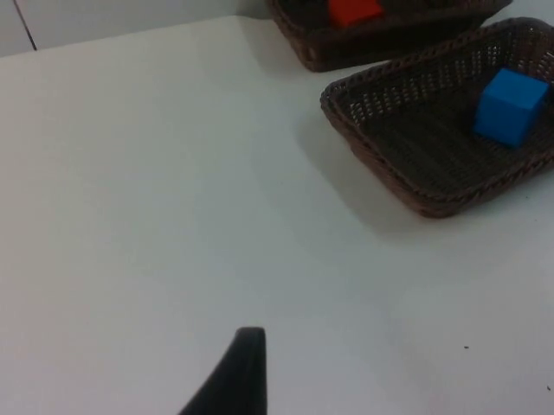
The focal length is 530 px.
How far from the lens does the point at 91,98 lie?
63.3 centimetres

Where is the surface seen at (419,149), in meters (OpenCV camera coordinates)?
(0.143, -0.071, 0.549)

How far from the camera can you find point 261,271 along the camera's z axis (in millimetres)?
470

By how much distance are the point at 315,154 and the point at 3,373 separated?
0.349 metres

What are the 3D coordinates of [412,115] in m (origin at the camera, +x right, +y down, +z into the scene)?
(0.145, -0.112, 0.584)

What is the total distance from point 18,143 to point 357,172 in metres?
0.367

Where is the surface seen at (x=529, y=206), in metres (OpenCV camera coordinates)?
(0.238, -0.011, 0.513)

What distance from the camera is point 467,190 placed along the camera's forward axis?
1.457 ft

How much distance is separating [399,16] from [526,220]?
27.5 centimetres

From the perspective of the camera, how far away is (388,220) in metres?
0.504

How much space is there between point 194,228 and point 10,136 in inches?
9.99

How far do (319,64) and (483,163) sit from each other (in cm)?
22.9

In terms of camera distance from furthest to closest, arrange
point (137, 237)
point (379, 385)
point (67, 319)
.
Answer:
point (137, 237) > point (67, 319) > point (379, 385)

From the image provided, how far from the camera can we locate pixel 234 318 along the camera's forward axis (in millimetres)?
440

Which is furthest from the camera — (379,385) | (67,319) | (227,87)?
(227,87)

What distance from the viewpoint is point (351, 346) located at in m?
0.422

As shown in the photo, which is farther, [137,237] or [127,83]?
[127,83]

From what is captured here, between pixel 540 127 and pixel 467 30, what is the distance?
16.5cm

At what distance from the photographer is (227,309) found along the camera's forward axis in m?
0.445

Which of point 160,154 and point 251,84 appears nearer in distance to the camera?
point 160,154

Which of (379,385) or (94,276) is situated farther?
(94,276)

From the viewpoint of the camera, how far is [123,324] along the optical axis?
43.8 cm

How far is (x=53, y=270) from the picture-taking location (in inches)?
18.65
